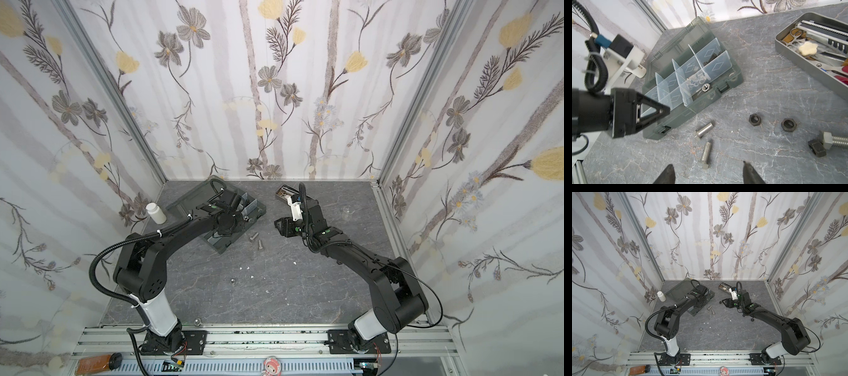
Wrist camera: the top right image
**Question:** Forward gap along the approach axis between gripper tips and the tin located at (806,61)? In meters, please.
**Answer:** 0.166 meters

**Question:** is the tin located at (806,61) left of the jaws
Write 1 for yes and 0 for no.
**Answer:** 0

